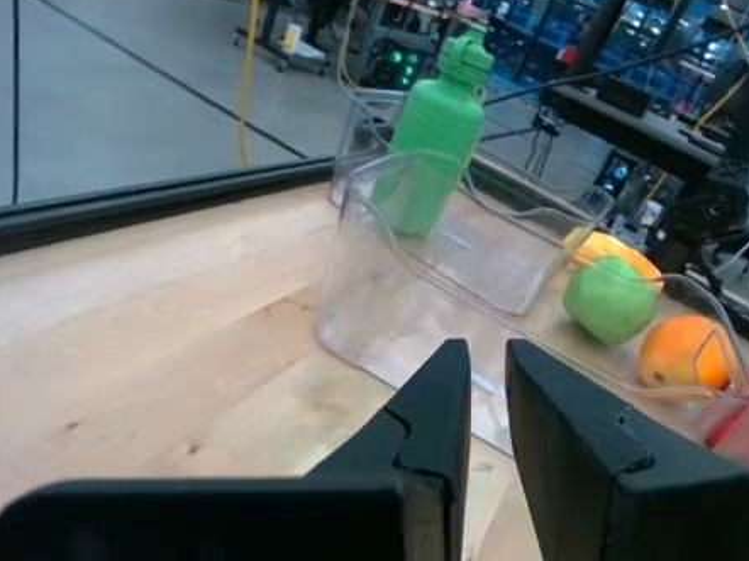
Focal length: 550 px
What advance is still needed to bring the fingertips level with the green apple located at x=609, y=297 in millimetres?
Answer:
342mm
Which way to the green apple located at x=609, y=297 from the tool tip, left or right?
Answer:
right
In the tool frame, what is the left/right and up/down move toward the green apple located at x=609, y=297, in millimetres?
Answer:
140mm to the right, 137mm down
